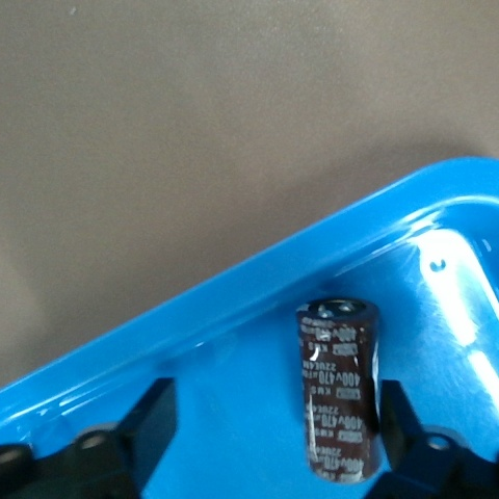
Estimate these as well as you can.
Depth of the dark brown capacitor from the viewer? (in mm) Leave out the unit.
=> 136
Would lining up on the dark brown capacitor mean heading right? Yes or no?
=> yes
